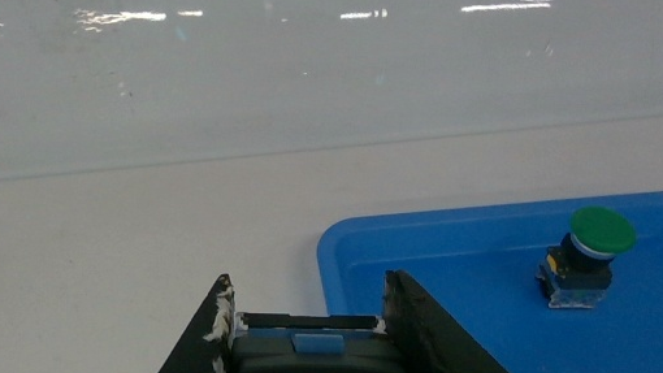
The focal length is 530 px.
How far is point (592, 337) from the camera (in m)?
0.370
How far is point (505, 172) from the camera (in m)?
0.507
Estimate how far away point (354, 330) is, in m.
0.093
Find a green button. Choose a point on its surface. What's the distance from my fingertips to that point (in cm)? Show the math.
Where the fingertips would meet: pixel (311, 295), depth ≈ 10.0 cm
Green button: pixel (598, 228), depth ≈ 34.5 cm
Ahead = object depth - fingertip depth = 34.5 - 10.0 = 24.5 cm
Right of the fingertips ≈ 21.1 cm
Down from the fingertips ≈ 1.1 cm
Total distance = √(ahead² + right² + down²) = √(24.5² + 21.1² + 1.1²) = 32.4 cm
